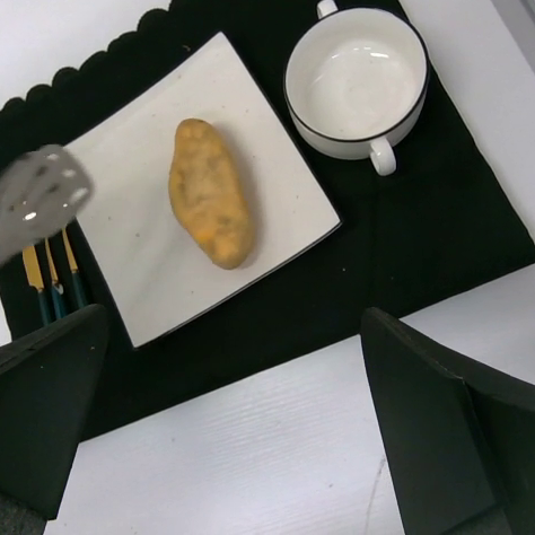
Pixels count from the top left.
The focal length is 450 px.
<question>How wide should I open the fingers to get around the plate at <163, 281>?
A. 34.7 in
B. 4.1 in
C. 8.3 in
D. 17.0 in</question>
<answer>C</answer>
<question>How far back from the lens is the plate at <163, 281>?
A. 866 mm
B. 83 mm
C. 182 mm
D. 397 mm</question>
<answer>D</answer>
